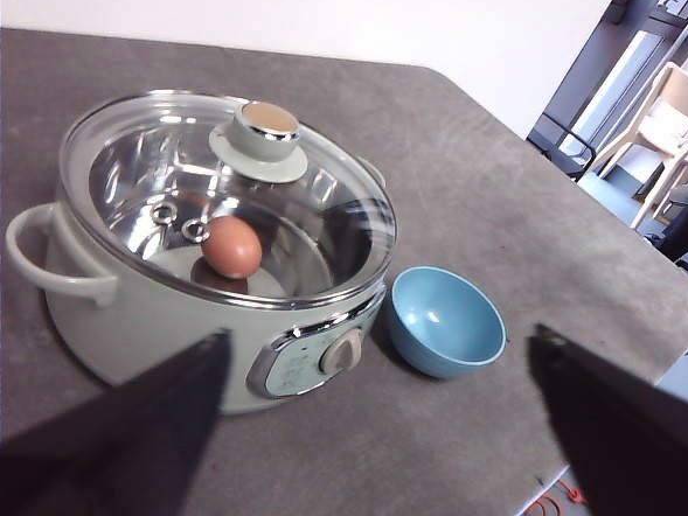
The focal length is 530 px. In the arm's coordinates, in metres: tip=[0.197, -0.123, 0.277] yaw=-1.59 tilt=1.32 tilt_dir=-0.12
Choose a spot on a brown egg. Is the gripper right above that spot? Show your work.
Brown egg: pixel (231, 246)
Where the gripper would land: below the picture
Gap right in the picture ~ -0.055 m
Gap up in the picture ~ 0.245 m
Picture right, in the arm's axes = (cos(yaw), sin(yaw)) = (cos(-1.59), sin(-1.59)) = (-0.019, -1.000)
Picture up, in the arm's axes = (-sin(yaw), cos(yaw)) = (1.000, -0.019)
Move = gap right * picture right + gap up * picture up = -0.055 * (-0.019, -1.000) + 0.245 * (1.000, -0.019) = (0.246, 0.050) m
New position = tip + move = (0.197, -0.123) + (0.246, 0.050) = (0.443, -0.073) m
Distance to move = sqrt(0.246**2 + 0.050**2) = 0.251 m
Lined up (within 0.02 m)? 0.251 >= 0.02, so no
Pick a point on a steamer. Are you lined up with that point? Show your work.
Steamer: pixel (212, 271)
Where the gripper would land: below the picture
Gap right in the picture ~ -0.065 m
Gap up in the picture ~ 0.247 m
Picture right, in the arm's axes = (cos(yaw), sin(yaw)) = (cos(-1.59), sin(-1.59)) = (-0.019, -1.000)
Picture up, in the arm's axes = (-sin(yaw), cos(yaw)) = (1.000, -0.019)
Move = gap right * picture right + gap up * picture up = -0.065 * (-0.019, -1.000) + 0.247 * (1.000, -0.019) = (0.248, 0.060) m
New position = tip + move = (0.197, -0.123) + (0.248, 0.060) = (0.445, -0.063) m
Distance to move = sqrt(0.248**2 + 0.060**2) = 0.255 m
Lined up (within 0.02 m)? 0.255 >= 0.02, so no
